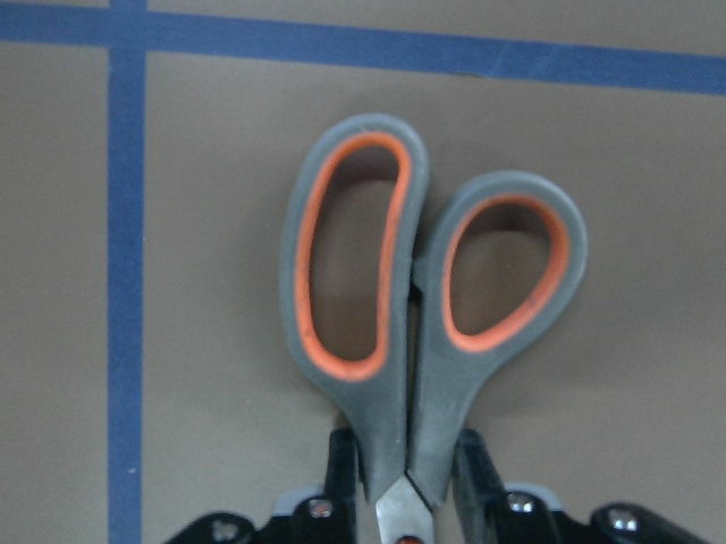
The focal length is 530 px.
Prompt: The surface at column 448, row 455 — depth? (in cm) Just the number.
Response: 14.5

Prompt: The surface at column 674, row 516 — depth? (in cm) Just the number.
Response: 15.9

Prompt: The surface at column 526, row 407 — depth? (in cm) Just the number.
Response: 15.5

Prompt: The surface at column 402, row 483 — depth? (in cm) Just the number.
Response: 14.7

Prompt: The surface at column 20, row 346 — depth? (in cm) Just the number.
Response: 15.3

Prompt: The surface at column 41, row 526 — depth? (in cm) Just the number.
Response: 16.1

